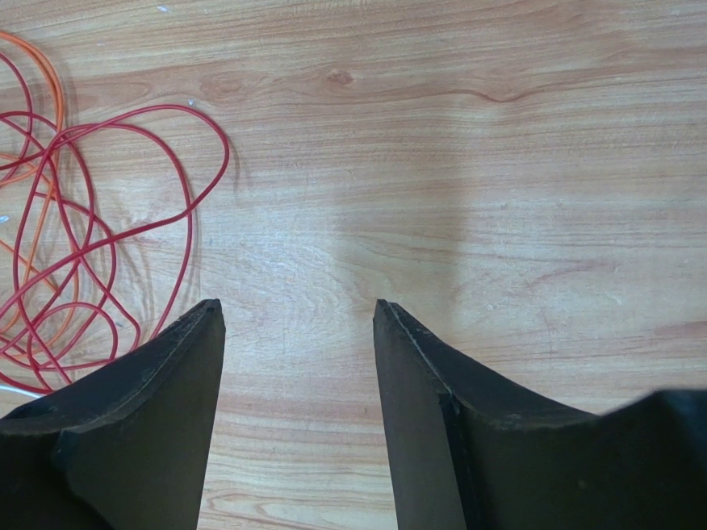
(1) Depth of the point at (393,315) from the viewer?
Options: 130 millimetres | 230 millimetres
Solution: 130 millimetres
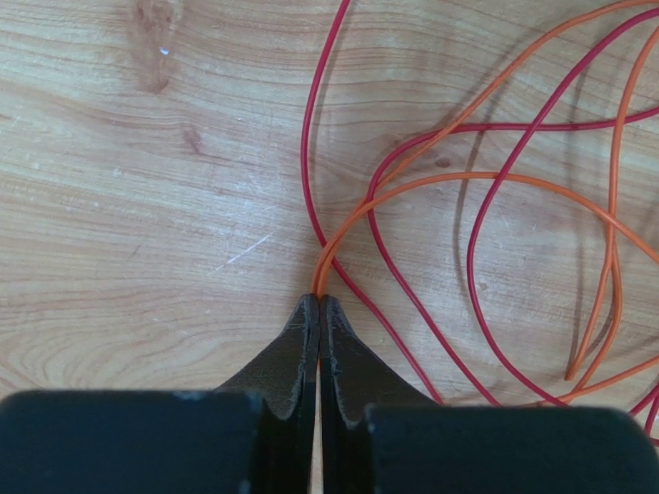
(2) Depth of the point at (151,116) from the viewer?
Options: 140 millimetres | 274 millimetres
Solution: 140 millimetres
